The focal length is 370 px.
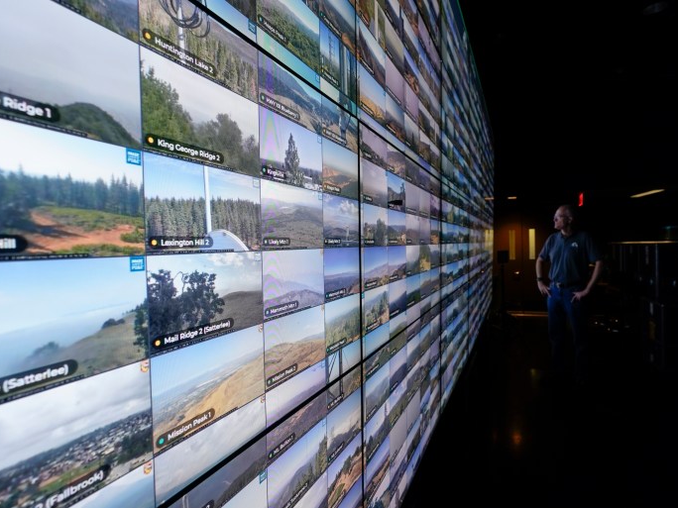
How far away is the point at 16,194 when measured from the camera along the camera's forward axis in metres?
0.44

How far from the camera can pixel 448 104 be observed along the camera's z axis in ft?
10.1

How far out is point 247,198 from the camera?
81 cm

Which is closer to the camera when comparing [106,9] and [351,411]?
[106,9]

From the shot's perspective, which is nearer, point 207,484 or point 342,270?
point 207,484

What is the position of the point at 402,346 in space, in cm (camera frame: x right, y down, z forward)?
(33, 48, 193)

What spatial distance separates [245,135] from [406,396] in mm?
1694

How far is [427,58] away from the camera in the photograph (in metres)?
2.38

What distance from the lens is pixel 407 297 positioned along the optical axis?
2.02 metres

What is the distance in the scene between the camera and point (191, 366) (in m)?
0.67

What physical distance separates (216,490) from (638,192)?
8.11 m

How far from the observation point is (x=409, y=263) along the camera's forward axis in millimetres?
2043

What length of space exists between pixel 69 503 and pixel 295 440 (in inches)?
23.6

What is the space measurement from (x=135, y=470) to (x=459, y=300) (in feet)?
10.9

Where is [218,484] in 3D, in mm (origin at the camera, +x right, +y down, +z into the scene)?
(-244, 468, 736)

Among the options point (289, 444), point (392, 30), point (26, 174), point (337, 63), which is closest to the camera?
point (26, 174)

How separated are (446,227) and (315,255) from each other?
221 cm

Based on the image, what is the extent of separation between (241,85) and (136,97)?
273 millimetres

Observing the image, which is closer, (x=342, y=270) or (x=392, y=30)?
(x=342, y=270)

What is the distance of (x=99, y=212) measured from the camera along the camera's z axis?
1.72 feet

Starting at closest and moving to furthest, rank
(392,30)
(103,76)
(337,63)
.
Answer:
(103,76) < (337,63) < (392,30)

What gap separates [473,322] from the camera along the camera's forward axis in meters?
4.51

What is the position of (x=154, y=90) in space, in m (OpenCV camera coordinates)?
(-0.31, -0.27, 0.61)
